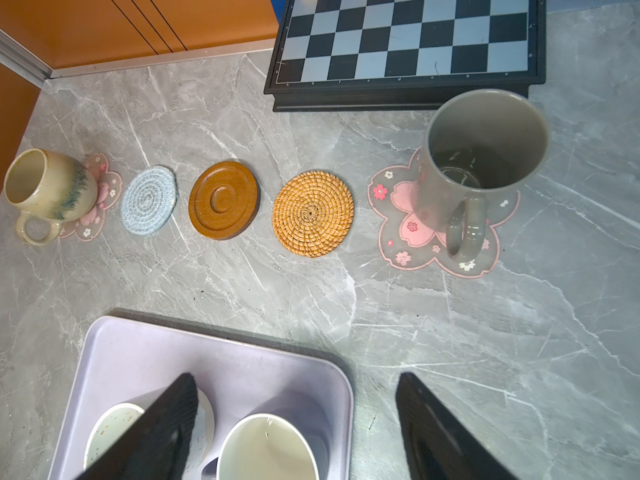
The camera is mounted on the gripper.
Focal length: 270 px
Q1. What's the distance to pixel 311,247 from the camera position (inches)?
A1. 13.1 in.

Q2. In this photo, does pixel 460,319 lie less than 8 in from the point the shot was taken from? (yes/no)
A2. No.

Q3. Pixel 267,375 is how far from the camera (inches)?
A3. 12.3 in.

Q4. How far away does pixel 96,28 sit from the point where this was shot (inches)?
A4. 18.5 in.

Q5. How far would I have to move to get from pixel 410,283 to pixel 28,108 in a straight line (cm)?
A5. 86.3 cm.

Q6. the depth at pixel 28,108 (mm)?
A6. 547 mm.

